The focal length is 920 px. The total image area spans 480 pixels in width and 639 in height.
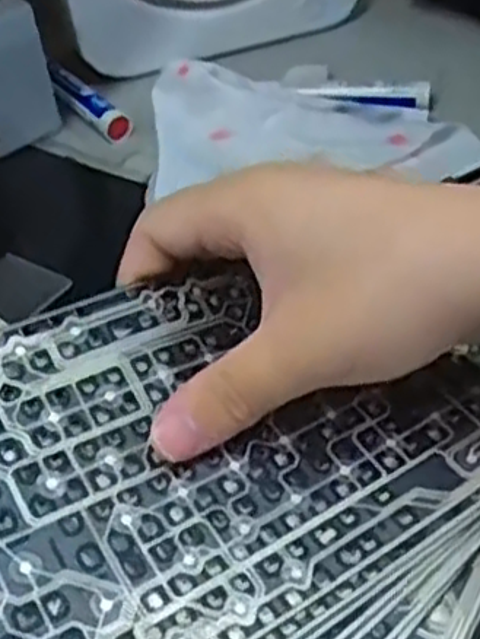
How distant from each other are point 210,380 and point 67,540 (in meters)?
0.061

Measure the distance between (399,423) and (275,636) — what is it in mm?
83

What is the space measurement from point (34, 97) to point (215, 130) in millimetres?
105

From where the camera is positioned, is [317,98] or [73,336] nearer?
[73,336]

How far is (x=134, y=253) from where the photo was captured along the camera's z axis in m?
0.318

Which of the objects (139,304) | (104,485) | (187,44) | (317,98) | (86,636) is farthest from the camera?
(187,44)

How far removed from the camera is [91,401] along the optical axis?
0.289 metres

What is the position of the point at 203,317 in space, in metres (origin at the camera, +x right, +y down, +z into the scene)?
(-0.013, -0.001, 0.320)

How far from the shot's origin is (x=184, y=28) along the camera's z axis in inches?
21.76

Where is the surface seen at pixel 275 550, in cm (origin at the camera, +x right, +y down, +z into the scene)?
(1.0, 6.6, 27.1)

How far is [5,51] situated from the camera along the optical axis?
48.4 centimetres

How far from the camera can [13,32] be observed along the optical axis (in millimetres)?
480

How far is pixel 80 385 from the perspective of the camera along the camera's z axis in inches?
11.48

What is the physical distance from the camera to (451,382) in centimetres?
31.6

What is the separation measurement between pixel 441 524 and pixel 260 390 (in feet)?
0.217

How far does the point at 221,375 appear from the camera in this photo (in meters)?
0.281

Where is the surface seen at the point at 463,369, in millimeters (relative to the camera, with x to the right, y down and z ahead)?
(77, 17, 321)

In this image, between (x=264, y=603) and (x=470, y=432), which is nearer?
(x=264, y=603)

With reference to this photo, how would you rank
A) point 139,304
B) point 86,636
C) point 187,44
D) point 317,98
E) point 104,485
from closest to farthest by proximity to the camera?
point 86,636 < point 104,485 < point 139,304 < point 317,98 < point 187,44

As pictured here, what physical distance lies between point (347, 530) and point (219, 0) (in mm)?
378

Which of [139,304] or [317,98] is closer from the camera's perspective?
[139,304]

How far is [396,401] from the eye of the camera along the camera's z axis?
0.310 m

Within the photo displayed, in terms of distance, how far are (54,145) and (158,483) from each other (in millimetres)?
289
